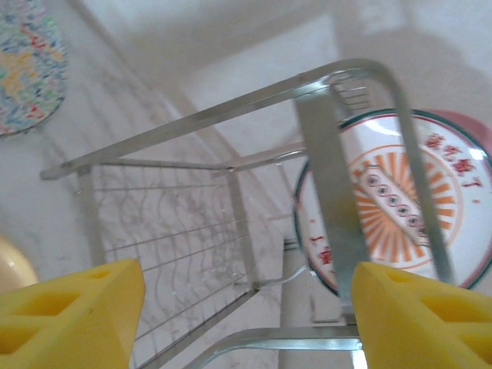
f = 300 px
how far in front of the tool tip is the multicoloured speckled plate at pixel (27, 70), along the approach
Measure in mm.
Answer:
324 mm
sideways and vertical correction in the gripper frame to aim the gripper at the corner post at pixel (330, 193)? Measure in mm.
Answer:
64 mm right, 50 mm down
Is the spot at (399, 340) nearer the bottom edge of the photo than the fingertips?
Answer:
yes
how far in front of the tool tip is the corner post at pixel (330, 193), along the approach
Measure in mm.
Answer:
133 mm
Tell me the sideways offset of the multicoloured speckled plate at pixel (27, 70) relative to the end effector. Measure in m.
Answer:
0.282 m left
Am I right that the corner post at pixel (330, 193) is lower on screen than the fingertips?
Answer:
no
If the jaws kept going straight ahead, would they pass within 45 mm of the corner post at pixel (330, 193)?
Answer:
no
